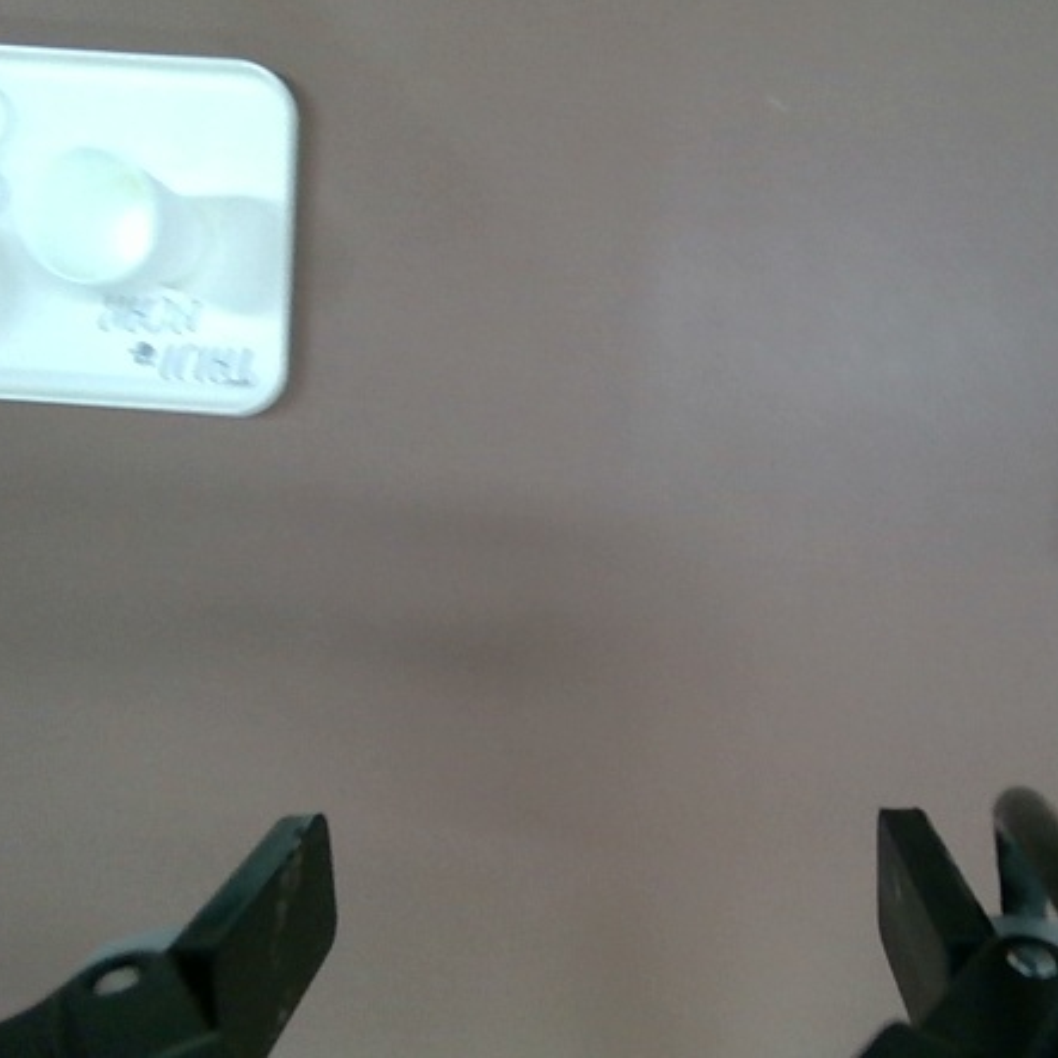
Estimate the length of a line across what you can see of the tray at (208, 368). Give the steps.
Physical size ≈ 22.2 cm
Edges: (79, 404), (102, 54)
Size in the image = sqrt((102 - 79)^2 + (404 - 54)^2) = 351 px
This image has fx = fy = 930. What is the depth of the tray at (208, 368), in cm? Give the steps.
Depth = focal length * physical size / size in the image = 930 * 22.2 / 351 = 58.8 cm
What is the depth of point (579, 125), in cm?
58.1
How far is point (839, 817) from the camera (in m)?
0.61
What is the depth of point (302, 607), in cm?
60.9
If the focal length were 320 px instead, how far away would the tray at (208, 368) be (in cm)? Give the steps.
Depth = focal length * physical size / size in the image = 320 * 22.2 / 351 = 20.2 cm
